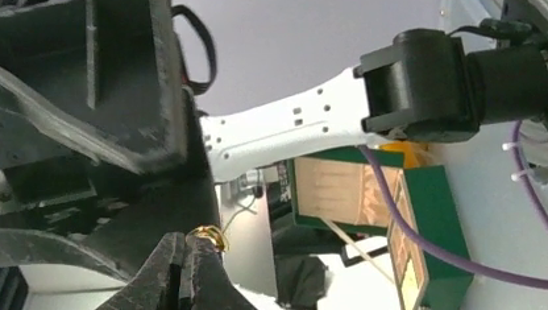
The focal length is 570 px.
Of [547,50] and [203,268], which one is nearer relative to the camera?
[203,268]

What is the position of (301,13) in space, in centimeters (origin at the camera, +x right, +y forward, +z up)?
(3.3, 76.5, 18.5)

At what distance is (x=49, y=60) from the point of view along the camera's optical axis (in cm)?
18.5

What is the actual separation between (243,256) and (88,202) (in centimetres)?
94.4

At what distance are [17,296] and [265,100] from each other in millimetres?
3206

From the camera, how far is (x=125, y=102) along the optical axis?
6.04 inches

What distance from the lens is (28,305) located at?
11.500 feet

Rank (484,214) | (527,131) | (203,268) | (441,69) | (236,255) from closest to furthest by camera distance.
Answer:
(203,268), (441,69), (527,131), (484,214), (236,255)

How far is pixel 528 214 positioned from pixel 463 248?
212mm

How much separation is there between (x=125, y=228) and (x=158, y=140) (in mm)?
80

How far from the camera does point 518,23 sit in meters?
0.53

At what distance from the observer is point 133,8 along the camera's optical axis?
0.19 meters

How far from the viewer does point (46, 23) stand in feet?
0.61

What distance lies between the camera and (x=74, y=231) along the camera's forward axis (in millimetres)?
211

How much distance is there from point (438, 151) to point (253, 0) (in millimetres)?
348

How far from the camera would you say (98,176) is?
22.8cm

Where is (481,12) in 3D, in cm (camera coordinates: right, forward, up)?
(21.9, 63.9, 15.2)

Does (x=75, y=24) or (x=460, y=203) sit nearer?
(x=75, y=24)

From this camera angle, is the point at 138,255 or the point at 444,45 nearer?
the point at 138,255

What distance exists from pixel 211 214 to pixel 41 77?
0.08 meters

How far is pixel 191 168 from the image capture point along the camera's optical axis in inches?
8.96

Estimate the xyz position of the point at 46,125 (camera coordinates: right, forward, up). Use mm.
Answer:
(-68, 165, 9)

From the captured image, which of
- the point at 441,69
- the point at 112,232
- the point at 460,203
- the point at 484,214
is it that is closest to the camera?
the point at 112,232
